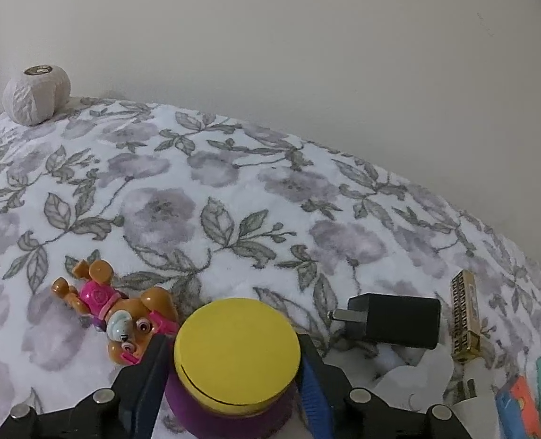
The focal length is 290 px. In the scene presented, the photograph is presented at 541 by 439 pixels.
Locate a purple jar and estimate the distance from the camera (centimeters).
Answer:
[230,424], 9.2 centimeters

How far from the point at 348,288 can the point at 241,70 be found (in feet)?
1.02

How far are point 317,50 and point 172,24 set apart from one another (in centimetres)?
20.7

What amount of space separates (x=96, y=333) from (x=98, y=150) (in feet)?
0.71

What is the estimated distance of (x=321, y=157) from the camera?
322 millimetres

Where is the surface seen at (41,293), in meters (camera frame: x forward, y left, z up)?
(0.146, 0.153, -0.045)

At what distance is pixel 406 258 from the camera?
0.23 metres

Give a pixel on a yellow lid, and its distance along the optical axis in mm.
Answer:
(237, 353), 92 mm

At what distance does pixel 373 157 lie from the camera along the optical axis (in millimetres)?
371

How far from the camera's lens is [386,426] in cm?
5.7

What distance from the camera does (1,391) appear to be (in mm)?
91

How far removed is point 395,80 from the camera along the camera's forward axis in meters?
0.30

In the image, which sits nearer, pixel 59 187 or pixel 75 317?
pixel 75 317

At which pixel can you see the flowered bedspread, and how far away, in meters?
(159, 212), 0.218 meters

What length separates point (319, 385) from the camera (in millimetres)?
77

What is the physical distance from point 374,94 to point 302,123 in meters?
0.11

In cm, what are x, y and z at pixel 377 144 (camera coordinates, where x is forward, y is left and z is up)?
(35.9, -14.2, 10.3)

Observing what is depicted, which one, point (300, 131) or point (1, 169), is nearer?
point (1, 169)

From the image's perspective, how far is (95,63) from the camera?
39.5cm

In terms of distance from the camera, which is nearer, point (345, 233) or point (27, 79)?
point (345, 233)
